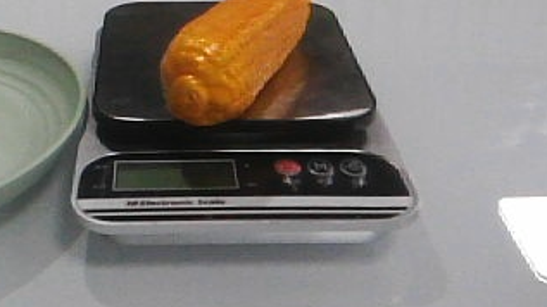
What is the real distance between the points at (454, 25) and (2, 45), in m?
0.31
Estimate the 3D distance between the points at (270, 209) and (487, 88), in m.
0.22
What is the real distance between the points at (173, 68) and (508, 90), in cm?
23.8
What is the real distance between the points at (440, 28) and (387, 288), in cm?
27.8
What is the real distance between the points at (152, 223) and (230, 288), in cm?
4.3
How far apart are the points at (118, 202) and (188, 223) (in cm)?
3.2
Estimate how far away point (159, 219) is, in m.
0.35
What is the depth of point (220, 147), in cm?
39.7
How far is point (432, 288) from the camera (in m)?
0.35
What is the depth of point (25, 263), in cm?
36.4
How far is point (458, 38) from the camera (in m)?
0.57
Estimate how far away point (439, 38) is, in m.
0.57
